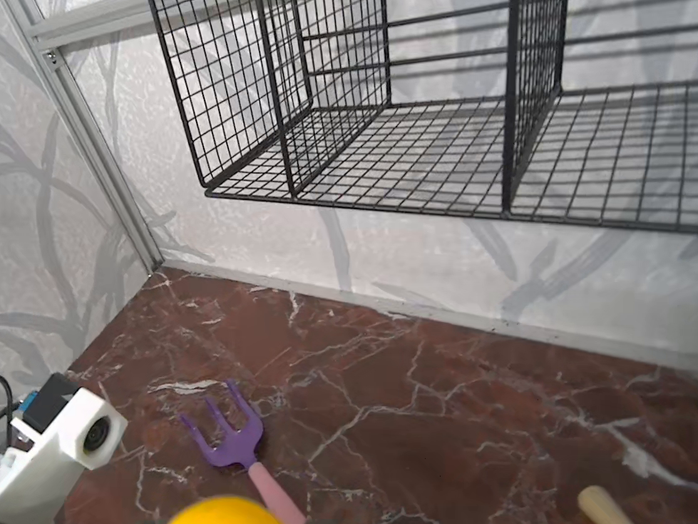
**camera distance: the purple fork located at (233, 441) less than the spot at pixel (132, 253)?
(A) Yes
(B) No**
A

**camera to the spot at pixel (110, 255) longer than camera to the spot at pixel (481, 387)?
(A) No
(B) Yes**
B

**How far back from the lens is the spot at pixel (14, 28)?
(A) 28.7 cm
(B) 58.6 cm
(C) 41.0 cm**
B

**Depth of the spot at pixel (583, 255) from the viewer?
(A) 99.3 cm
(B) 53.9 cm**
B

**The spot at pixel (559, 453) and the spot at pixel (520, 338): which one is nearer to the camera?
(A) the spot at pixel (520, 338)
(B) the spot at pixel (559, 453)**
B

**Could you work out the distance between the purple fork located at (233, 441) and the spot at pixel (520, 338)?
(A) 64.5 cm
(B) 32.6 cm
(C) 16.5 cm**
B

